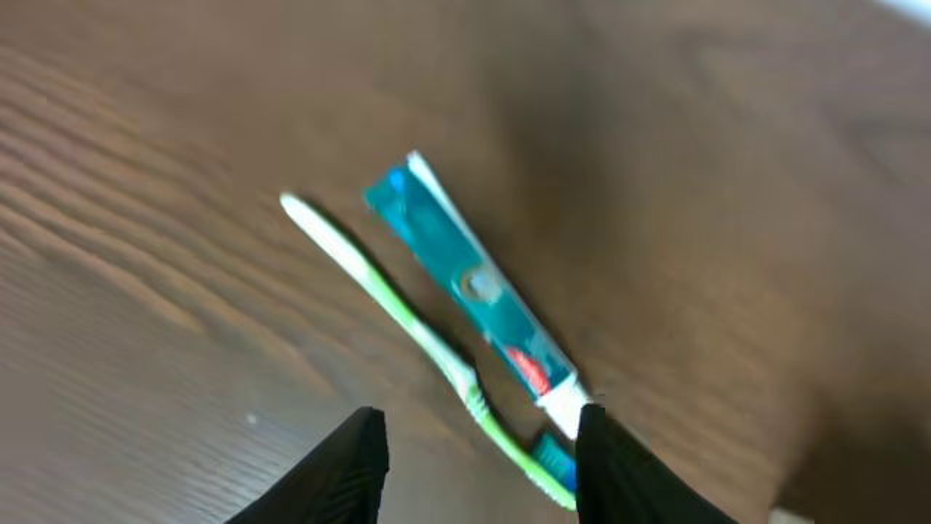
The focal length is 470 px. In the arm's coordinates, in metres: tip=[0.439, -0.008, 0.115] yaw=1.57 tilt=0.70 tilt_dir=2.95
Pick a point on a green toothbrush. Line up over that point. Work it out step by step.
Green toothbrush: at (460, 373)
Going straight down, the gripper lands at: (423, 398)
Offset right in the image ≈ 0.015 m
Offset up in the image ≈ 0.012 m
Image right, in the arm's axes = (cos(yaw), sin(yaw)) = (cos(1.57), sin(1.57)) = (0.001, 1.000)
Image up, in the arm's axes = (-sin(yaw), cos(yaw)) = (-1.000, 0.001)
Move = offset right × image right + offset up × image up = 0.015 × (0.001, 1.000) + 0.012 × (-1.000, 0.001) = (-0.012, 0.015) m
Target = tip + move = (0.439, -0.008) + (-0.012, 0.015) = (0.427, 0.007) m
Distance to move = √((-0.012)² + 0.015²) = 0.019 m
Already lined up (within 0.02 m)? 0.019 < 0.02, so yes
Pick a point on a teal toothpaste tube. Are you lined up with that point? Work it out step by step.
Teal toothpaste tube: at (409, 198)
Going straight down, the gripper lands at: (423, 398)
Offset right in the image ≈ -0.010 m
Offset up in the image ≈ 0.089 m
Image right, in the arm's axes = (cos(yaw), sin(yaw)) = (cos(1.57), sin(1.57)) = (0.001, 1.000)
Image up, in the arm's axes = (-sin(yaw), cos(yaw)) = (-1.000, 0.001)
Move = offset right × image right + offset up × image up = -0.010 × (0.001, 1.000) + 0.089 × (-1.000, 0.001) = (-0.089, -0.010) m
Target = tip + move = (0.439, -0.008) + (-0.089, -0.010) = (0.350, -0.018) m
Distance to move = √((-0.089)² + (-0.010)²) = 0.090 m
Lined up (within 0.02 m)? 0.090 ≥ 0.02, so no
